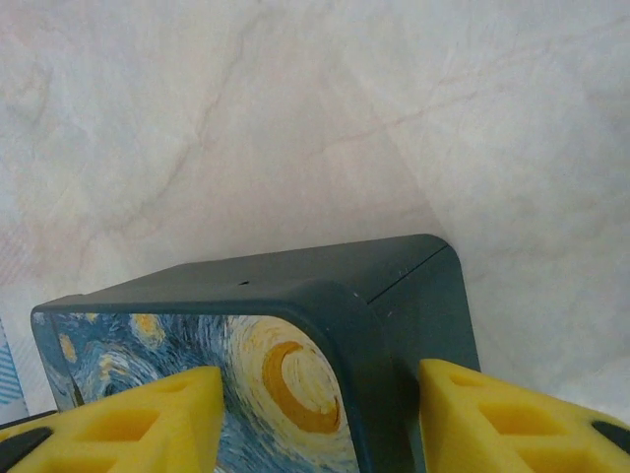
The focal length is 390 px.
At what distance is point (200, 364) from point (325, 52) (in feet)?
0.366

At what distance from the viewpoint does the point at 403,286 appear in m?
0.096

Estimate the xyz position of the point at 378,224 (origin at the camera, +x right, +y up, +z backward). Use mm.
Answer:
(25, 5, -141)

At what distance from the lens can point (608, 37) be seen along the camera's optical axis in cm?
9.2

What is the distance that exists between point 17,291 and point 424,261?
491mm

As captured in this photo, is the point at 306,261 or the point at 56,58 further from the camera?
the point at 56,58

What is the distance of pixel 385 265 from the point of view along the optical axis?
0.331ft

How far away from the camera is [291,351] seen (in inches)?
2.95

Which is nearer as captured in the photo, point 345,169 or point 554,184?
point 554,184

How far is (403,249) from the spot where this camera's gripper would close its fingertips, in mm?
46

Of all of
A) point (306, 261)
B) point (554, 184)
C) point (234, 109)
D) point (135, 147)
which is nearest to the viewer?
point (554, 184)

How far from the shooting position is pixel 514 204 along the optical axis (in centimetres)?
11.3

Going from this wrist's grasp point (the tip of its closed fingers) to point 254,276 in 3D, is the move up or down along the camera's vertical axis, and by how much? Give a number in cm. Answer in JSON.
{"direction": "up", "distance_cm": 2.2}

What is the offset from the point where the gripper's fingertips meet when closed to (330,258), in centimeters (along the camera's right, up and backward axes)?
(0.5, 2.8, -3.1)

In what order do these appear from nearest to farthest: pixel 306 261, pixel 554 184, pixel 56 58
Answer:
pixel 554 184 < pixel 306 261 < pixel 56 58

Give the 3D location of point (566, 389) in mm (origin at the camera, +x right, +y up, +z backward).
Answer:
(78, -46, -116)

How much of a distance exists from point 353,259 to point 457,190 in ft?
0.133

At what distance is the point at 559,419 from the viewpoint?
0.211ft

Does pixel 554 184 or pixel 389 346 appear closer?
pixel 389 346

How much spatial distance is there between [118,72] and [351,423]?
8.97 inches

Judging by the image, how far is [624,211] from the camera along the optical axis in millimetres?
98

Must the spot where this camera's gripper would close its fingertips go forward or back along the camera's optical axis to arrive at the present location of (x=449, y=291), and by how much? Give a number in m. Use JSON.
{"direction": "forward", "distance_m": 0.023}

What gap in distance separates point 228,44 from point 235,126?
34 millimetres

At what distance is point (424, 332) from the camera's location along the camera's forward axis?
9.8 centimetres

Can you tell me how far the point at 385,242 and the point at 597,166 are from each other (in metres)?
0.061

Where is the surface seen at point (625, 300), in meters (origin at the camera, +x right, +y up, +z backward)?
(0.084, -0.017, -0.102)

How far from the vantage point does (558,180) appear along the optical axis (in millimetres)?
105
